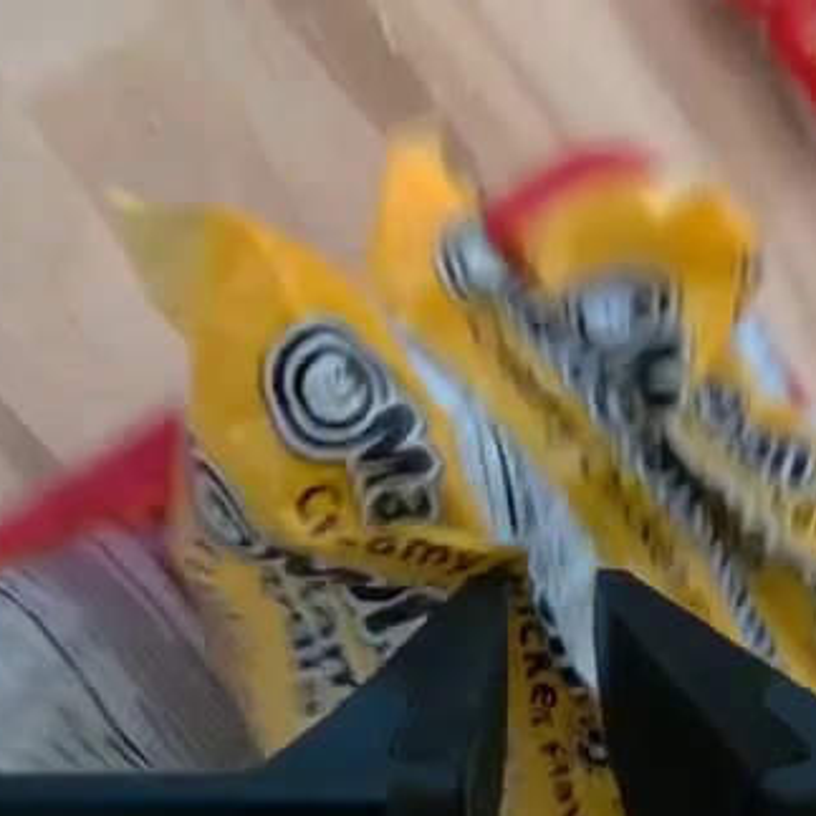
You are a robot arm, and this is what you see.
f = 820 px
three-part TCP move to the crinkled yellow-orange plastic maruchan packet at x=653, y=440 (cm; count left and down and forward as positive): [-2, -1, 3]
